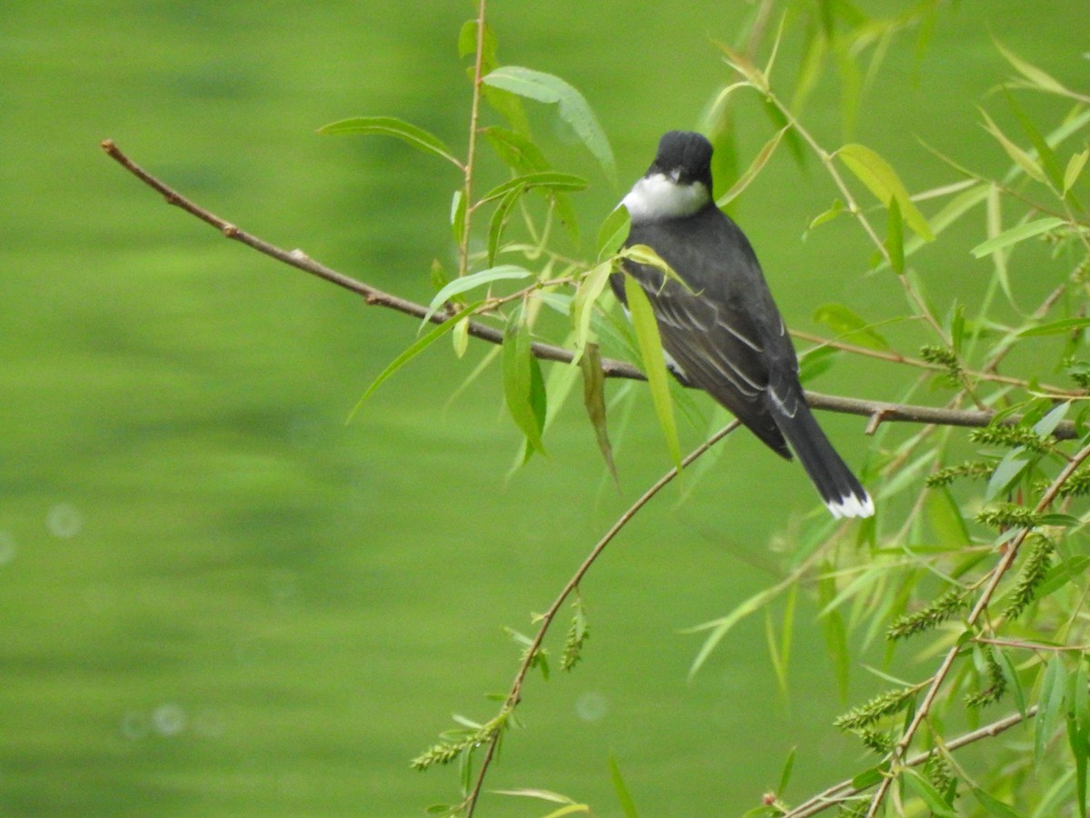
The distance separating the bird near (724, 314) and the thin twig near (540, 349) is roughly 24.3 centimeters.
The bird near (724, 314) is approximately 5.8 centimeters in width.
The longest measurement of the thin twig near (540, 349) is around 38.2 centimeters.
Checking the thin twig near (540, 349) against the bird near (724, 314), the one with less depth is the thin twig.
